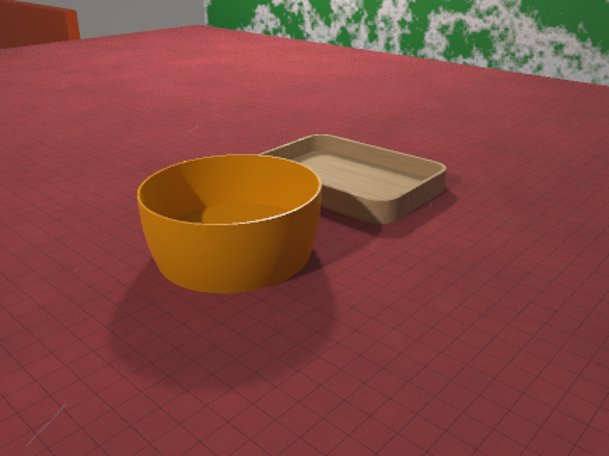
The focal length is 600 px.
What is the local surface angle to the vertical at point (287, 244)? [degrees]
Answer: 6°.
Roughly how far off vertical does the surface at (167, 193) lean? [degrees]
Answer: 5°.
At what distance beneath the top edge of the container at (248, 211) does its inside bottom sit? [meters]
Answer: 0.027 m.
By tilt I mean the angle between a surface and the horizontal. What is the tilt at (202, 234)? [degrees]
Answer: 89°.
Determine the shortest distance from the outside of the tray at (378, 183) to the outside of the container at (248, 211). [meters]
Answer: 0.027 m.
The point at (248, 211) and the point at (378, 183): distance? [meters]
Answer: 0.091 m.
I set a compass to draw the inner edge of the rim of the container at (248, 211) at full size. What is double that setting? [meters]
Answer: 0.082 m.
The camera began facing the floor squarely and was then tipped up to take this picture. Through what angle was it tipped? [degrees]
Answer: 63°.
